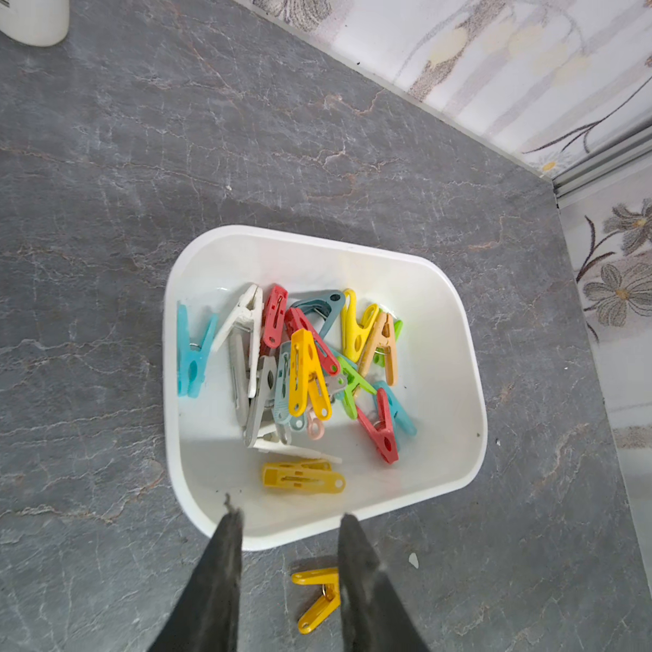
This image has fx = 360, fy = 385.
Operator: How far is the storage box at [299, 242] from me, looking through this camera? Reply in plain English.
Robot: 23 cm.
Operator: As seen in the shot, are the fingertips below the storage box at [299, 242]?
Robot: Yes.
